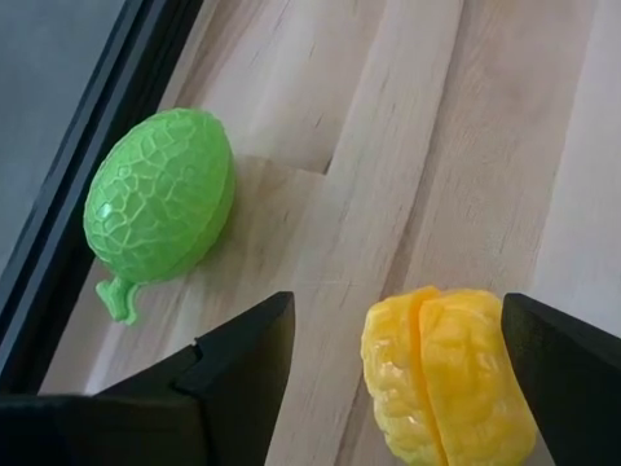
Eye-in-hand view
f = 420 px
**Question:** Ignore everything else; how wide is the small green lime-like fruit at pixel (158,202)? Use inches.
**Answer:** about 2.4 inches

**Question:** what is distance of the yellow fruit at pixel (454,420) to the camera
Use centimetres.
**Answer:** about 10.9 centimetres

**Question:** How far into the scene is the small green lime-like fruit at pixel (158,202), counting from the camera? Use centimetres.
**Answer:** about 14.1 centimetres

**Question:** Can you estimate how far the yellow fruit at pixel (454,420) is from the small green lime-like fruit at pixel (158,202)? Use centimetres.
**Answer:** about 11.5 centimetres

